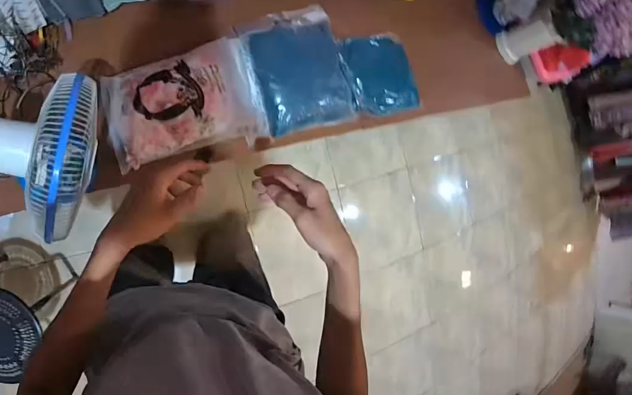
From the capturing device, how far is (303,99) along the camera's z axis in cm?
102.4

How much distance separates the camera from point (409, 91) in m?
1.269

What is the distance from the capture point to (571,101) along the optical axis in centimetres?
252.0

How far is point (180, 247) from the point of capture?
1.695 m

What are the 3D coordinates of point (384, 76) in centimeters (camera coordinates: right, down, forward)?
(24.4, -39.5, 118.7)

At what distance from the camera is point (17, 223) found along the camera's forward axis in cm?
98.7

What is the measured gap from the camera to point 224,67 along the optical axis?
946 millimetres

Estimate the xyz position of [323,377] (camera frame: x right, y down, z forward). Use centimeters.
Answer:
(2.0, 22.6, 43.2)

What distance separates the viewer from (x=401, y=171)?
1705 millimetres

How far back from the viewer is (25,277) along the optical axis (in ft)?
3.417

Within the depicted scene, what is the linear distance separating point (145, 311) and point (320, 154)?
47.48 inches

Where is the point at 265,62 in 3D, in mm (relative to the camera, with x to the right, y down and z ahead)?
(-131, -382, 991)

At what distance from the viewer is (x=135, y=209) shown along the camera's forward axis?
36.4 centimetres
